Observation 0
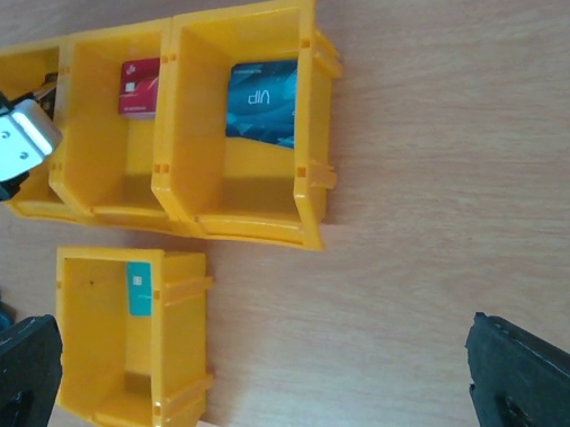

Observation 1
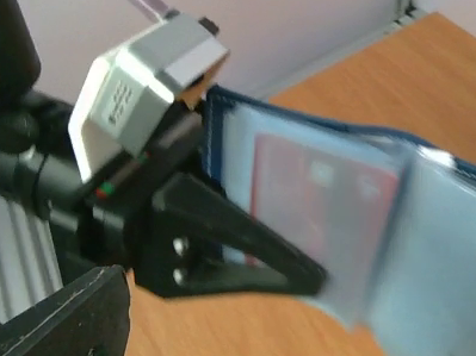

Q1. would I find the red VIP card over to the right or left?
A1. right

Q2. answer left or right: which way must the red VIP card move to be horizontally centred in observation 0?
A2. right

